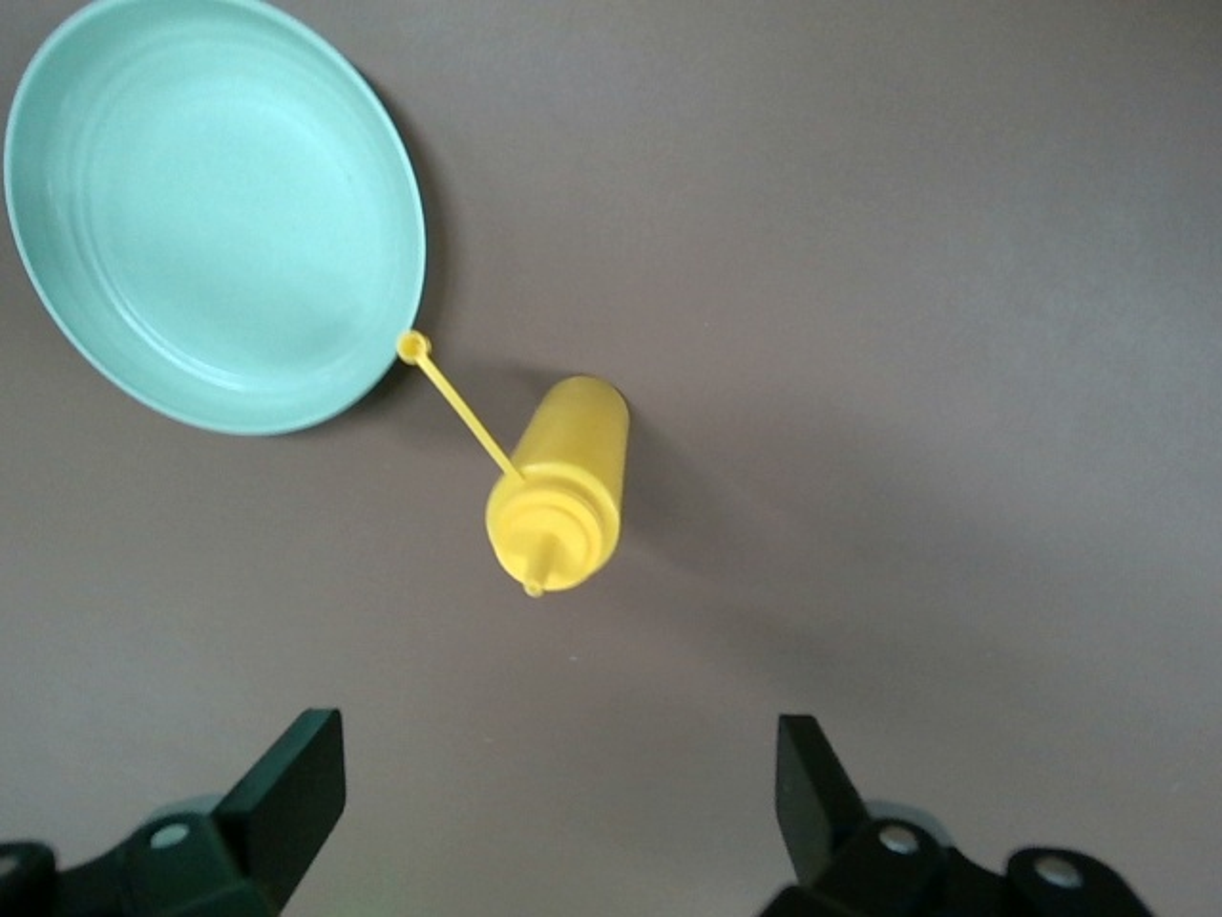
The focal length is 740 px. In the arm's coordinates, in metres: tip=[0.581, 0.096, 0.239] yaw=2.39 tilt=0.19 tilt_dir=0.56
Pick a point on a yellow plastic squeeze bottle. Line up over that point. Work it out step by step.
Yellow plastic squeeze bottle: at (558, 495)
Spot straight below the gripper: (594, 554)
Error right in the picture ≈ -0.011 m
Error up in the picture ≈ 0.021 m
Picture right, in the arm's axes = (cos(yaw), sin(yaw)) = (cos(2.39), sin(2.39)) = (-0.731, 0.683)
Picture up, in the arm's axes = (-sin(yaw), cos(yaw)) = (-0.683, -0.731)
Move = error right × picture right + error up × picture up = -0.011 × (-0.731, 0.683) + 0.021 × (-0.683, -0.731) = (-0.006, -0.023) m
Target = tip + move = (0.581, 0.096) + (-0.006, -0.023) = (0.575, 0.073) m
Distance to move = √((-0.006)² + (-0.023)²) = 0.024 m
Lined up before the move (within 0.02 m)? 0.024 ≥ 0.02, so no
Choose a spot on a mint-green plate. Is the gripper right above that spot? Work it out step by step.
Mint-green plate: at (214, 195)
Spot straight below the gripper: (594, 554)
Error right in the picture ≈ -0.193 m
Error up in the picture ≈ 0.126 m
Picture right, in the arm's axes = (cos(yaw), sin(yaw)) = (cos(2.39), sin(2.39)) = (-0.731, 0.683)
Picture up, in the arm's axes = (-sin(yaw), cos(yaw)) = (-0.683, -0.731)
Move = error right × picture right + error up × picture up = -0.193 × (-0.731, 0.683) + 0.126 × (-0.683, -0.731) = (0.055, -0.224) m
Target = tip + move = (0.581, 0.096) + (0.055, -0.224) = (0.636, -0.128) m
Distance to move = √(0.055² + (-0.224)²) = 0.231 m
Lined up (within 0.02 m)? 0.231 ≥ 0.02, so no
